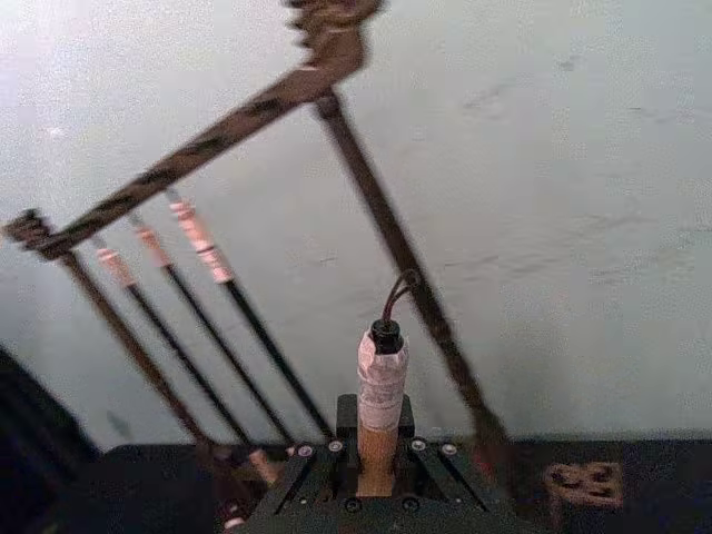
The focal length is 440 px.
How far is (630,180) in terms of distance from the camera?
0.256 meters

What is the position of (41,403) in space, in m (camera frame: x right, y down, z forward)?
(-0.598, 0.261, 0.832)

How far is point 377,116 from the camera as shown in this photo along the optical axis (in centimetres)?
29.8

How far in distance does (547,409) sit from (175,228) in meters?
0.390

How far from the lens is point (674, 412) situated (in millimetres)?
323

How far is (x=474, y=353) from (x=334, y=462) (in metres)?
0.266

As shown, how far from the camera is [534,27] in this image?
0.236 metres

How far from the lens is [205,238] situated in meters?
0.240

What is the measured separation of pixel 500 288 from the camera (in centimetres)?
32.9

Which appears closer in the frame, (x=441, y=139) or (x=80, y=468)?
(x=441, y=139)

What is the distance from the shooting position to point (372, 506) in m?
0.100

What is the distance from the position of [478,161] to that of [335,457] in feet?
0.716

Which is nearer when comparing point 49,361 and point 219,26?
point 219,26

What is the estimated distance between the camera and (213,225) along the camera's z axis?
0.419 metres

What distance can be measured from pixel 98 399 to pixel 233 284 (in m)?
0.680

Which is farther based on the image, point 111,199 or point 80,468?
point 80,468

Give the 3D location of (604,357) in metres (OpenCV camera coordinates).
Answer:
(0.187, 0.067, 0.324)

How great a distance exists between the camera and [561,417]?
0.370m

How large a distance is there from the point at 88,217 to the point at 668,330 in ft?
1.283

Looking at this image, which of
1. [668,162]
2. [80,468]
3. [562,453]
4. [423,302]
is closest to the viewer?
[423,302]

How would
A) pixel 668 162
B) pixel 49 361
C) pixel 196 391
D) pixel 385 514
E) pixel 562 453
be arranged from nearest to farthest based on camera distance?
1. pixel 385 514
2. pixel 668 162
3. pixel 562 453
4. pixel 196 391
5. pixel 49 361

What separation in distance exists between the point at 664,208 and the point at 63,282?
0.679 m

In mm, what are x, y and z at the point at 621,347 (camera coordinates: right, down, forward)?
(194, 58, 314)
